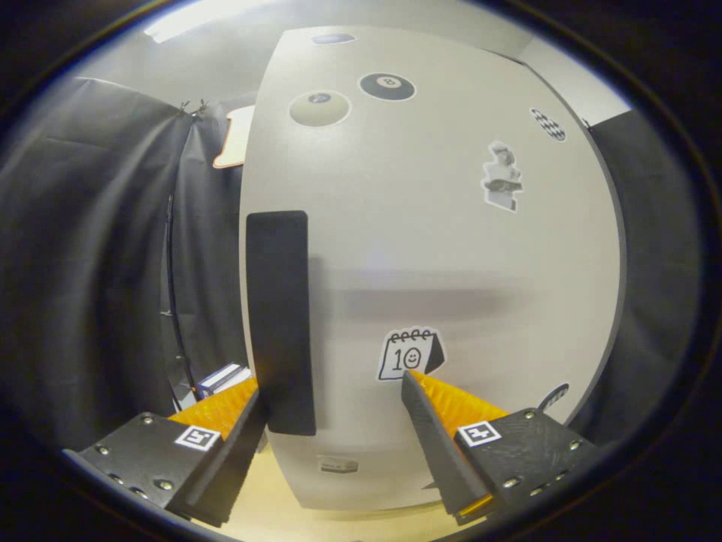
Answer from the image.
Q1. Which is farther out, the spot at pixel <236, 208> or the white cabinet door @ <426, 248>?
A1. The spot at pixel <236, 208>

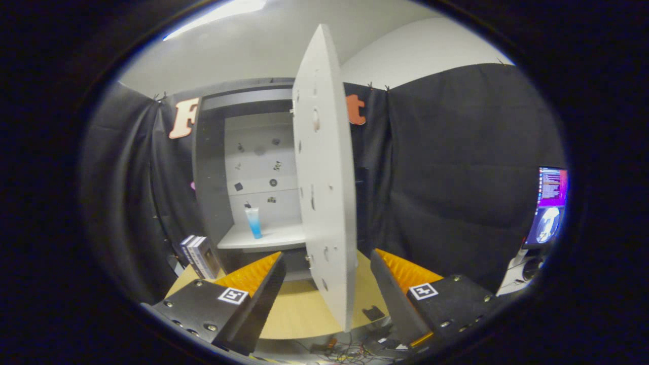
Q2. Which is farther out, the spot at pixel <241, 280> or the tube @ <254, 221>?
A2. The tube @ <254, 221>

